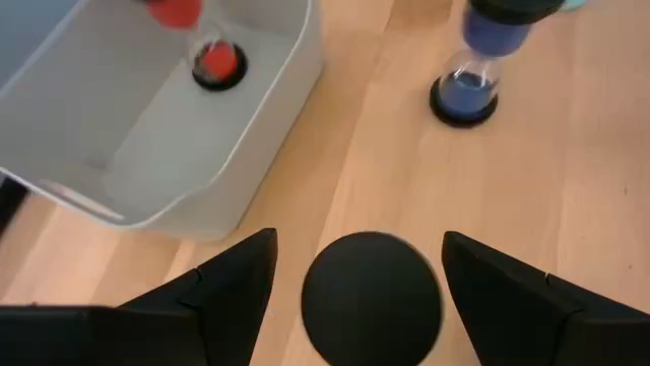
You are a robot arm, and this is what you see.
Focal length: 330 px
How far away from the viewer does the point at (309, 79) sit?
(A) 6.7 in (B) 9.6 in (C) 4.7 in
B
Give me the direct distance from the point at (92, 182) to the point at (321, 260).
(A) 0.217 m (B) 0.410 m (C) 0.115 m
A
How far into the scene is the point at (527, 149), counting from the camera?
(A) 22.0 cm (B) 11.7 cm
A
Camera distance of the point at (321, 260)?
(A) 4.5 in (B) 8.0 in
A
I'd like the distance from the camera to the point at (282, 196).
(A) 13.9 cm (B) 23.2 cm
B
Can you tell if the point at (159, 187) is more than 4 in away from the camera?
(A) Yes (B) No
A
